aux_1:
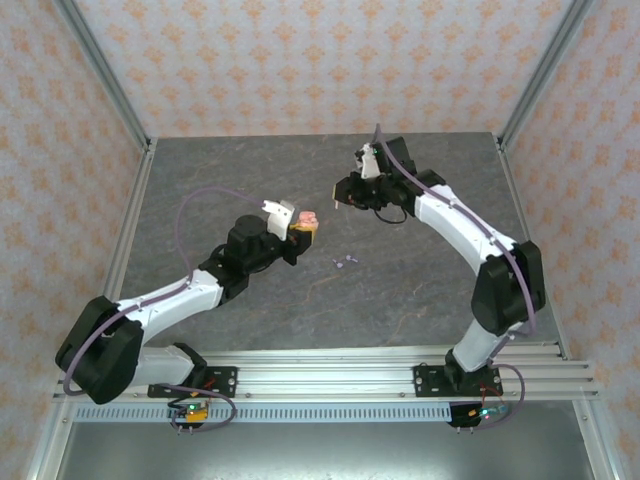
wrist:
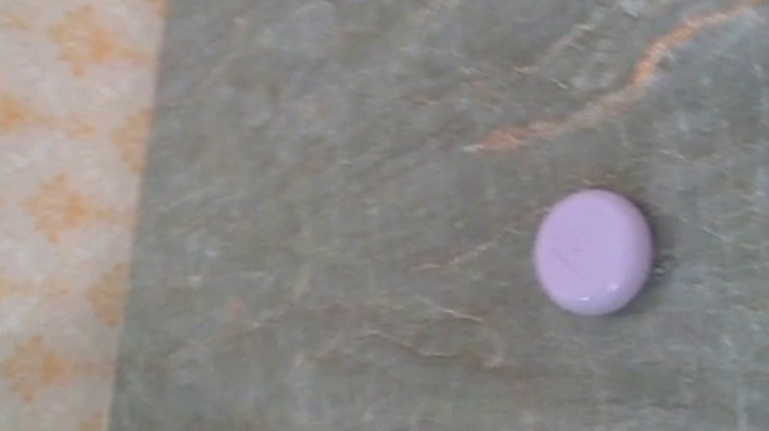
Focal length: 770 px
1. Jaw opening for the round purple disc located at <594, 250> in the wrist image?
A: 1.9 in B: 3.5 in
A
